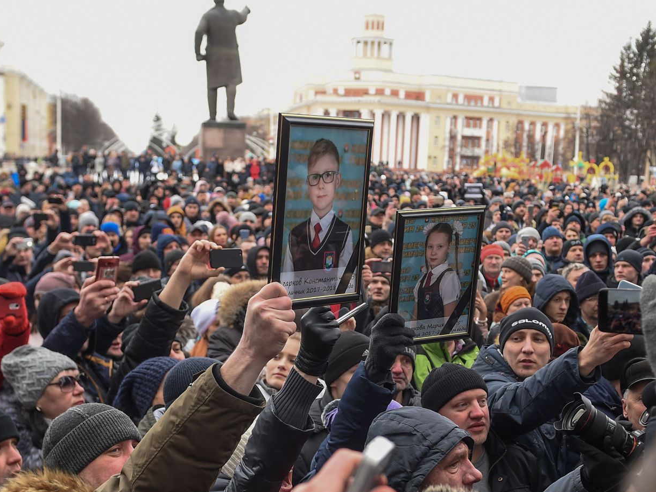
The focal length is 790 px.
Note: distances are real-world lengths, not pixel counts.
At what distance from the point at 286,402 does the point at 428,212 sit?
4.21 ft

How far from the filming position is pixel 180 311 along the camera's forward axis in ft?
13.4

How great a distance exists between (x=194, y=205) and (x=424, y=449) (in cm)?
1135

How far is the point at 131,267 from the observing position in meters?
7.62

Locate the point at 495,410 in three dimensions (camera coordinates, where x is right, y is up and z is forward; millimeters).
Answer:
(764, -758, 3689)

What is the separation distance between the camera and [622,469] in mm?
2667

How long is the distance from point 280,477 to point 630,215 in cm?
1231

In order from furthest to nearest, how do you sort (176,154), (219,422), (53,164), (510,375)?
(53,164), (176,154), (510,375), (219,422)

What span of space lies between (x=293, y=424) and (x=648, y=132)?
192 feet

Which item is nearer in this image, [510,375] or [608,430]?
[608,430]

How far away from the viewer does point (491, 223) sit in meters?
15.1

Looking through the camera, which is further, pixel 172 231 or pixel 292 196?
pixel 172 231

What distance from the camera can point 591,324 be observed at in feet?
20.2

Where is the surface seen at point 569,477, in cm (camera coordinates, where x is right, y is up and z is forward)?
(86, -83, 289)

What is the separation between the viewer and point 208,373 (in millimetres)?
2076

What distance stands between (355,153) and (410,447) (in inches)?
42.6

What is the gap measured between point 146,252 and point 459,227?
4518 millimetres

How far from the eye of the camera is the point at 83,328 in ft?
14.4

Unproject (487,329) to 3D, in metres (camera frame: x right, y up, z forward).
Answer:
(1.32, -0.69, 6.68)

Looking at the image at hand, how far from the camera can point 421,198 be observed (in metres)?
18.0

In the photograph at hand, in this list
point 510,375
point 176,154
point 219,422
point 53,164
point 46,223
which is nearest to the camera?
point 219,422

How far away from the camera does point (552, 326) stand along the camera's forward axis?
16.0ft

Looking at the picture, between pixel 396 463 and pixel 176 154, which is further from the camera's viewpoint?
pixel 176 154
